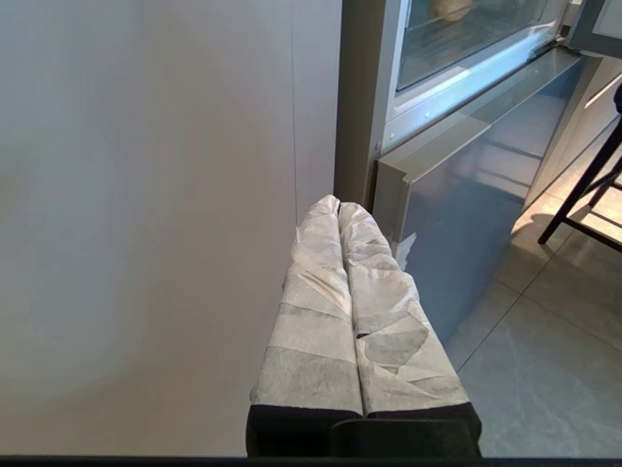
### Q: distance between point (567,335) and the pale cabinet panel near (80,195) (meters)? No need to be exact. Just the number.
1.38

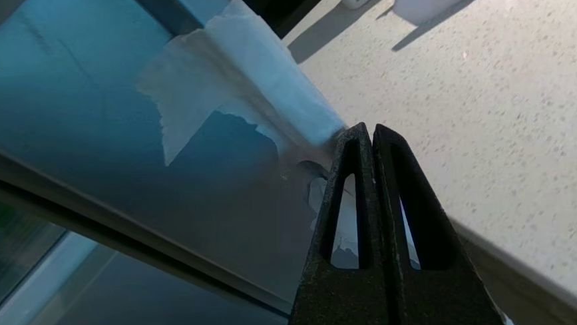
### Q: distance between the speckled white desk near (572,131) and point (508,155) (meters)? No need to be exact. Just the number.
0.05

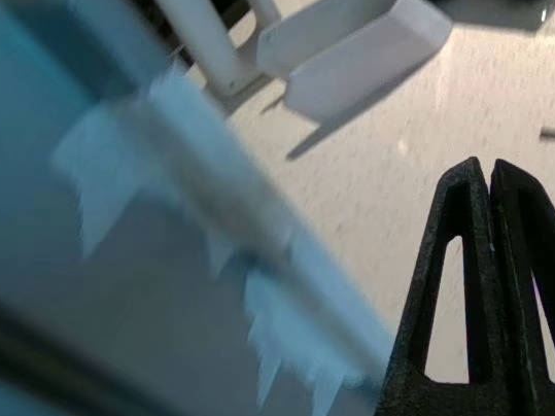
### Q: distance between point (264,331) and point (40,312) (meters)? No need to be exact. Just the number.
0.07

